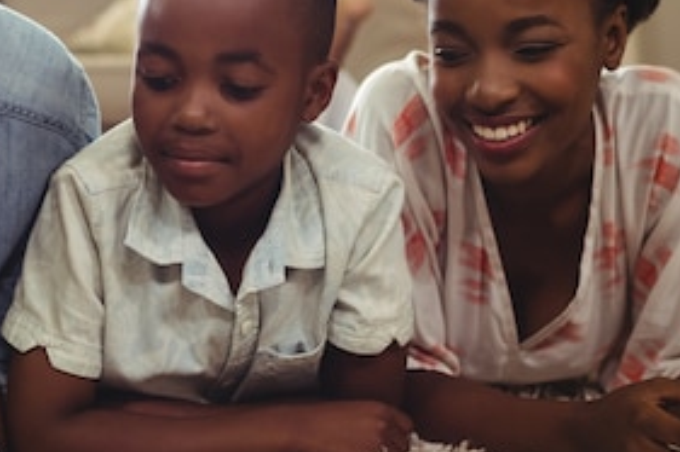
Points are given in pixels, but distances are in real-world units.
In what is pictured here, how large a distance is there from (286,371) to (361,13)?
4.36 feet

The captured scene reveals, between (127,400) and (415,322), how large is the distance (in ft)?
1.05

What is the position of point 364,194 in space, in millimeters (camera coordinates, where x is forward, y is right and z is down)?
(1097, 22, -30)

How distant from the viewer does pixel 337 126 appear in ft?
7.35

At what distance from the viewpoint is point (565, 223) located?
1.30 m

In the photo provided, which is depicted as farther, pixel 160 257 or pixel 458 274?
pixel 458 274

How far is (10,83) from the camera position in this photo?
3.44 feet

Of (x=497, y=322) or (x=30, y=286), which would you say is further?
(x=497, y=322)

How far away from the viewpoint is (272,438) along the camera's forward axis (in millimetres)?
1017

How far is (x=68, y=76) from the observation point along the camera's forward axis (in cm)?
112

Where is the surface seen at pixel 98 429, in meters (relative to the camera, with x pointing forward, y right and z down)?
(0.98, -0.21, 0.18)

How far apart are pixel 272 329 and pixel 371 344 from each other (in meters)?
0.09

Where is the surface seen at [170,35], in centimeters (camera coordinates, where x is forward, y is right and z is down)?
(99, -15, -17)

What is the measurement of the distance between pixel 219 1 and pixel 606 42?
1.43ft

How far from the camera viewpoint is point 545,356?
1.30 metres

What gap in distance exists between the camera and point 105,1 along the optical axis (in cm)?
294

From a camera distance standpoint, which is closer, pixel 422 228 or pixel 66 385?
pixel 66 385

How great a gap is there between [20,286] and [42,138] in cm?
14

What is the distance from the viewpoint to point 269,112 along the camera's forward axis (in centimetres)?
102

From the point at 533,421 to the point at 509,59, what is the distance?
0.34 meters

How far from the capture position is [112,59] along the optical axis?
2.57 meters
